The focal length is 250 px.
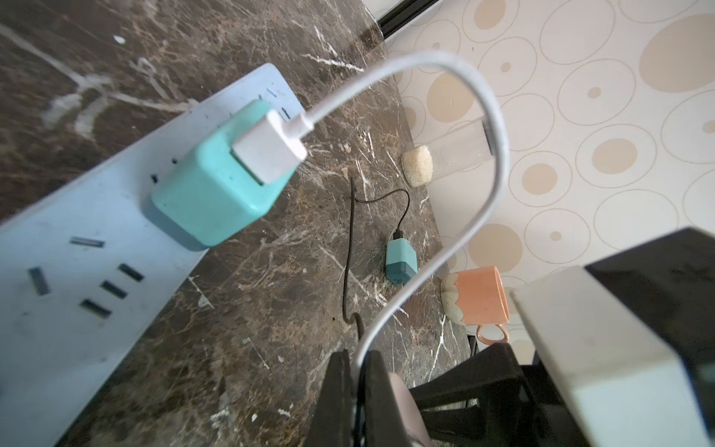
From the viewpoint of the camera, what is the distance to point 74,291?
0.236 feet

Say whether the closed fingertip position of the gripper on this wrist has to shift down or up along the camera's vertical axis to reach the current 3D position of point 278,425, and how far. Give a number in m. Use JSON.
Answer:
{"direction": "down", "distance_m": 0.058}

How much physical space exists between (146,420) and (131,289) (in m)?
0.056

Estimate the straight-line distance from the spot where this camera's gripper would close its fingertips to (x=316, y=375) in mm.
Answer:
96

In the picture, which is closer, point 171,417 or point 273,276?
point 171,417

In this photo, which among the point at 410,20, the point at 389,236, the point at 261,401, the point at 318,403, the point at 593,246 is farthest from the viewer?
the point at 410,20

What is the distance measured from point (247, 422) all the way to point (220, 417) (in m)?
0.016

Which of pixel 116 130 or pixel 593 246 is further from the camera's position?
pixel 593 246

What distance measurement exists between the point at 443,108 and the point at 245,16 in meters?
0.492

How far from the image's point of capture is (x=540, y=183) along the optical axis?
1.662 ft

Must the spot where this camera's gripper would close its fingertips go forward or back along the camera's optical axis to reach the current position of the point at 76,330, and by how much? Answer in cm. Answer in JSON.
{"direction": "back", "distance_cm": 2.5}

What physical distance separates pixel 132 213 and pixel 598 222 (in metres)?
0.658

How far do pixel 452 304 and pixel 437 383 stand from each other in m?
0.326

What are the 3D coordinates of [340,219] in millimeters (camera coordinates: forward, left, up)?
(246, 13, 3)

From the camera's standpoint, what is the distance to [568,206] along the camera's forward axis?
48.8cm

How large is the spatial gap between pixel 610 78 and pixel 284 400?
66.4cm

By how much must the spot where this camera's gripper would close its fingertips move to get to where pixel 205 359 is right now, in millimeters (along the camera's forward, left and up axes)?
(25, 72, -11)

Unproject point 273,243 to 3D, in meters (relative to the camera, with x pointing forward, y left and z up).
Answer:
(0.171, 0.055, -0.013)

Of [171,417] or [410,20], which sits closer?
[171,417]

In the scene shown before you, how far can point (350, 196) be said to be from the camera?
0.893ft

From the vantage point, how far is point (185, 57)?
15.0 centimetres

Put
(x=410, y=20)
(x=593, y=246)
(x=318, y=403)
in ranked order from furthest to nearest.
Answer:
(x=410, y=20) → (x=593, y=246) → (x=318, y=403)

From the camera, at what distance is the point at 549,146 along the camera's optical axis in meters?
0.492

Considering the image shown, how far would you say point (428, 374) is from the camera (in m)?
0.331

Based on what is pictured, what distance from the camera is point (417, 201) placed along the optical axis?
18.68 inches

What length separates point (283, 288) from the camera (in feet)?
0.552

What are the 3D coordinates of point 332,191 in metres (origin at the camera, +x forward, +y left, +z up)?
(0.245, 0.021, 0.029)
